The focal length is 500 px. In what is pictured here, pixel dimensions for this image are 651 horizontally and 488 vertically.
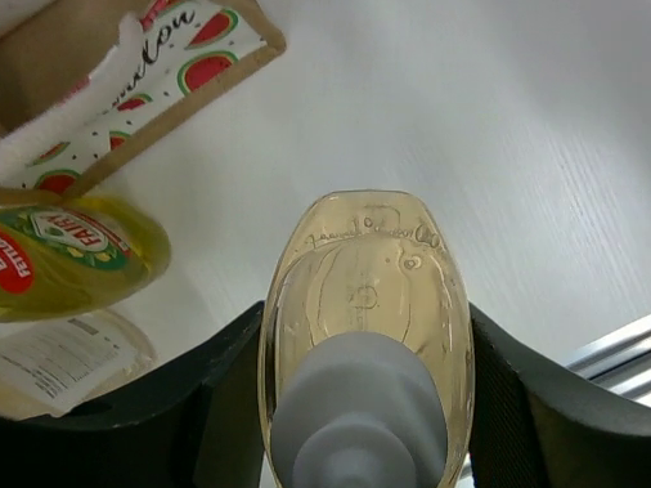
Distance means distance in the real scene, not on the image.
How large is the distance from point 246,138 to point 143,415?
0.347 metres

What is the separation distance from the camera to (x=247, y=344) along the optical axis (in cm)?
11.3

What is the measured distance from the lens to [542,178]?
380mm

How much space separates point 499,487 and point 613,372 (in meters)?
0.365

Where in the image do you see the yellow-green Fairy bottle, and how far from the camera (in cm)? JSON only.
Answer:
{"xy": [64, 254], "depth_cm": 30.0}

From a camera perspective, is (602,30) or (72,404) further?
(602,30)

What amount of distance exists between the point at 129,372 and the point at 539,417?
0.368 metres

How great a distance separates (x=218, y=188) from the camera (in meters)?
0.407

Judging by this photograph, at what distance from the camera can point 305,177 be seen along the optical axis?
1.307ft

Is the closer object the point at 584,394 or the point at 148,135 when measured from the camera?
the point at 584,394

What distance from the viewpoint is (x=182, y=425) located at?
0.249 ft

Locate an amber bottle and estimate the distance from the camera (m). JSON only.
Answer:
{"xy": [363, 267], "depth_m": 0.112}

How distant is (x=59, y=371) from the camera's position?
1.072 feet

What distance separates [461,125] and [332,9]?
0.131m

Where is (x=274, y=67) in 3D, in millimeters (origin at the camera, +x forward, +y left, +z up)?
(389, 38, 135)

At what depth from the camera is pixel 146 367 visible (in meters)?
0.420

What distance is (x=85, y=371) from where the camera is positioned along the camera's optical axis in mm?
344

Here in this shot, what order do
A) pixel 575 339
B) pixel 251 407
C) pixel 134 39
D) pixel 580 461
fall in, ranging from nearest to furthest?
pixel 580 461, pixel 251 407, pixel 134 39, pixel 575 339

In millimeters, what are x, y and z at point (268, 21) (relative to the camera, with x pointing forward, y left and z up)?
(356, 40, 156)
